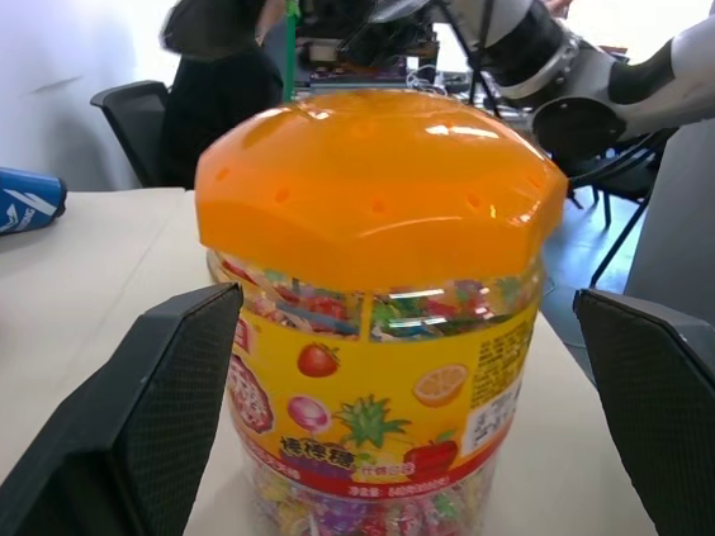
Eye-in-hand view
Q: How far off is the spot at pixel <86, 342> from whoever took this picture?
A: 390 millimeters
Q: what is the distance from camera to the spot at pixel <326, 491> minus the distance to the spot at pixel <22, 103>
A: -687 millimeters
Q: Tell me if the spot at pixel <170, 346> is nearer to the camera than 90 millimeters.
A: yes
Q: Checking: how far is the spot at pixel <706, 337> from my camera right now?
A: 69 millimeters
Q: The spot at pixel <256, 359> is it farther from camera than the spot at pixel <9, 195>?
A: no
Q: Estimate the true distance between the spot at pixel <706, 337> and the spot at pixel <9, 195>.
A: 632 millimeters
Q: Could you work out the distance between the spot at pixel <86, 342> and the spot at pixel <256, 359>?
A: 284 millimeters
